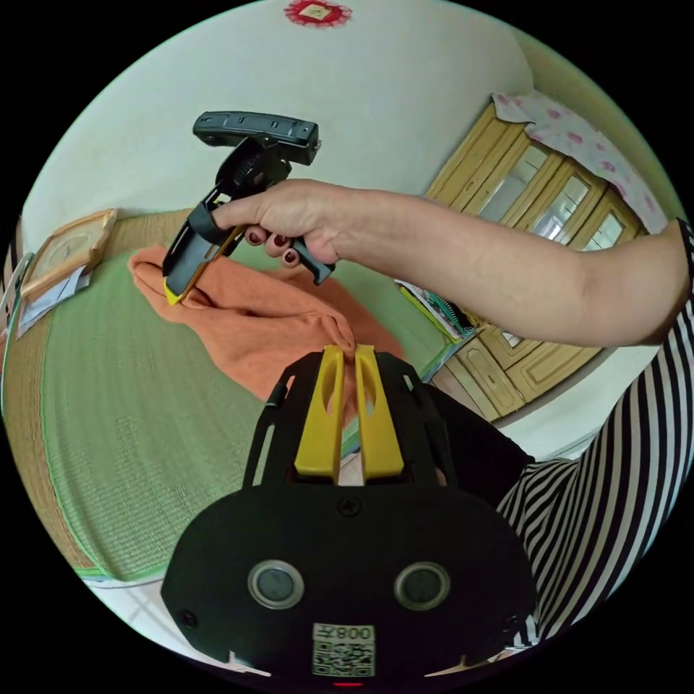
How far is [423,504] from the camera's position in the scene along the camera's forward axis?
4.6 cm

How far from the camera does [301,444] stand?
6.8cm

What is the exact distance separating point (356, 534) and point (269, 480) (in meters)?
0.033

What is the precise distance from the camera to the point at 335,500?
0.048 m

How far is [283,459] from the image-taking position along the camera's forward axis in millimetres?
63

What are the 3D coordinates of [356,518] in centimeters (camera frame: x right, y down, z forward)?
(0.2, 4.4, 4.4)

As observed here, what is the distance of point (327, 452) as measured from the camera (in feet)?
0.219

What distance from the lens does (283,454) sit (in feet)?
0.213

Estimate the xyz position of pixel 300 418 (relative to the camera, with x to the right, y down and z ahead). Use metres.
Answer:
(-0.020, 0.026, 0.077)

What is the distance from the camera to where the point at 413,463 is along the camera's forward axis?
0.062 metres

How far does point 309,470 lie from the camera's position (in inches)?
2.41

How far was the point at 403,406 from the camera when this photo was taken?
0.083m

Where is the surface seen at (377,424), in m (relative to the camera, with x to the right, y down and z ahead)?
(0.011, 0.028, 0.076)
